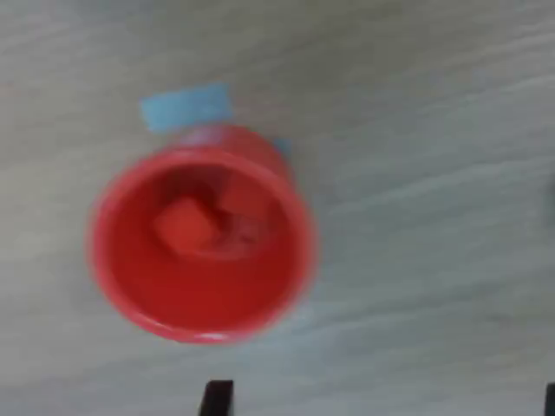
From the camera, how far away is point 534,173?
0.937 feet

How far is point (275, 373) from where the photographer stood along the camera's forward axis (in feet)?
1.131

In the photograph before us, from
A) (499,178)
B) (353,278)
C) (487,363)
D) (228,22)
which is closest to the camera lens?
(228,22)

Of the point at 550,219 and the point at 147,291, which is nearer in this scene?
the point at 147,291

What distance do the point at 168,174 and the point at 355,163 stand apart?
10.0cm

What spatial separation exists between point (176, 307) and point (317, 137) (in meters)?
0.113

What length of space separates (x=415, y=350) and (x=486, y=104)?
0.157m

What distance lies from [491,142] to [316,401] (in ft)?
0.652

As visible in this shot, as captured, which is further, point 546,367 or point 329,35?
point 546,367

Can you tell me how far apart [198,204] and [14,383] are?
0.193 metres

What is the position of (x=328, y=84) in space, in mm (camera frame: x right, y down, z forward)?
(26, -63, 267)

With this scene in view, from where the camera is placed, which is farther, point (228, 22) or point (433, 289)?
point (433, 289)

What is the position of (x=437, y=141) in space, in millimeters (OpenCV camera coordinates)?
(84, -36, 279)

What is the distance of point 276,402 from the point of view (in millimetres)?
355

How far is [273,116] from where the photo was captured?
27.4cm

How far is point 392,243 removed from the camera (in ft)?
0.998

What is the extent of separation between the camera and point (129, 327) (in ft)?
1.084

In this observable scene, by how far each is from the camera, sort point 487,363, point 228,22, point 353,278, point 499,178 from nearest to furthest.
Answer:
point 228,22
point 499,178
point 353,278
point 487,363

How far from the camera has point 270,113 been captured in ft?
0.898

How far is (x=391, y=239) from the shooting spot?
0.303m

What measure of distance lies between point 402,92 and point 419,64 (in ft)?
0.049

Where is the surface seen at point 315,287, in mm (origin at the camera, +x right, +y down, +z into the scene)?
(23, 47, 317)

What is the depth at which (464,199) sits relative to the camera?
0.959 feet
